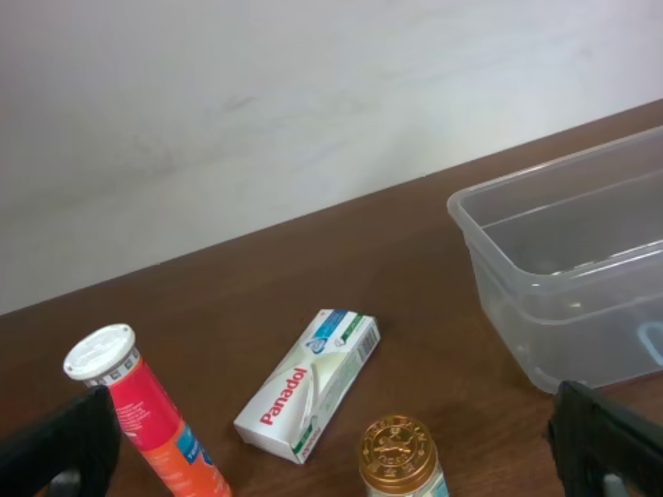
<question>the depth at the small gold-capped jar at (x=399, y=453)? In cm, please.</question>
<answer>21.1cm.</answer>
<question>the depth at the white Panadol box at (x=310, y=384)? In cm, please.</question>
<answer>30.5cm.</answer>
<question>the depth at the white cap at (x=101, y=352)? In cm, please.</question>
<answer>20.3cm.</answer>
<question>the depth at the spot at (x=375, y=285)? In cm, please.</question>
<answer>43.4cm.</answer>
